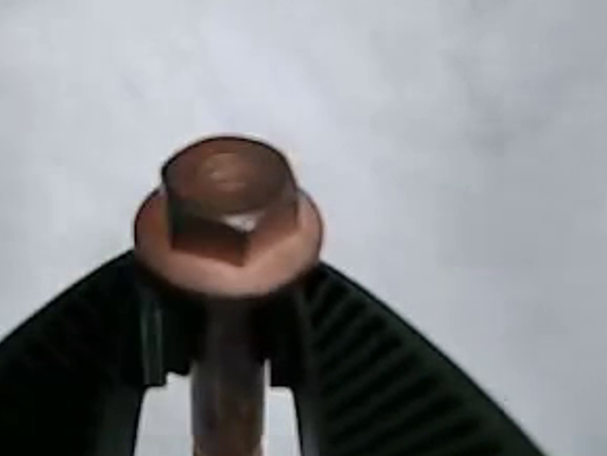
From where the camera is, is the spot at (324, 372) the more distant one compared to the spot at (568, 200)? Answer: Nope
Of the two, the spot at (219, 345) and the spot at (450, 36), which is closest to the camera? Answer: The spot at (219, 345)
Is the spot at (297, 293) more than 200 mm from where the picture was taken? Answer: Nope
Estimate the true distance between the spot at (297, 293) and the spot at (547, 143). In mm, please. Answer: Approx. 107 mm
camera to the spot at (547, 143) distance pls
In mm, please. Answer: Approx. 211 mm
The spot at (97, 122) — depth, in mm? Answer: Approx. 213 mm
